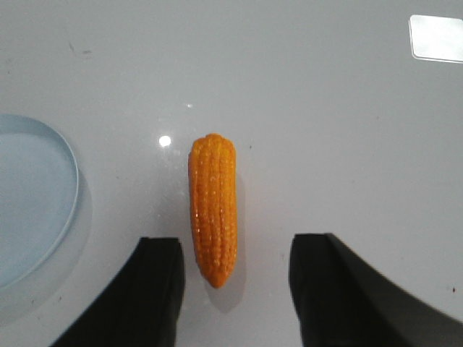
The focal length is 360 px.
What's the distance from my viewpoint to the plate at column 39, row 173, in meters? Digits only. 0.366
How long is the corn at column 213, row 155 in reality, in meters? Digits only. 0.139
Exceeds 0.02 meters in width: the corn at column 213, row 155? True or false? true
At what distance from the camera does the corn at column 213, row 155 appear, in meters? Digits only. 0.327
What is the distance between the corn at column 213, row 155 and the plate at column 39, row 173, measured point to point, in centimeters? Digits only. 18.3
